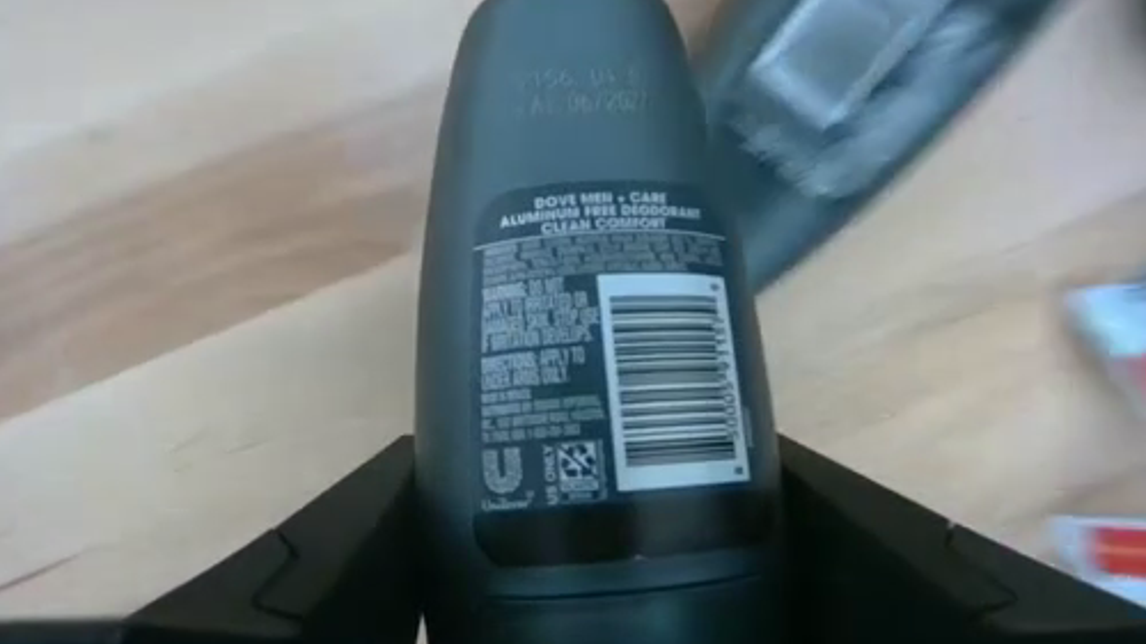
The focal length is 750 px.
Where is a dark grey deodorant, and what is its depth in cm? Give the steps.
Location: (597, 248)
Endpoints: (418, 365), (757, 340)
Apparent size = sqrt((757 - 418)**2 + (365 - 340)**2) = 340 px
Physical size ~ 3.9 cm
Depth = focal length * physical size / apparent size = 750 * 3.9 / 340 = 8.6 cm
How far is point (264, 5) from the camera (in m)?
0.134
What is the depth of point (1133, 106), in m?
0.146
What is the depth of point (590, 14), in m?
0.093
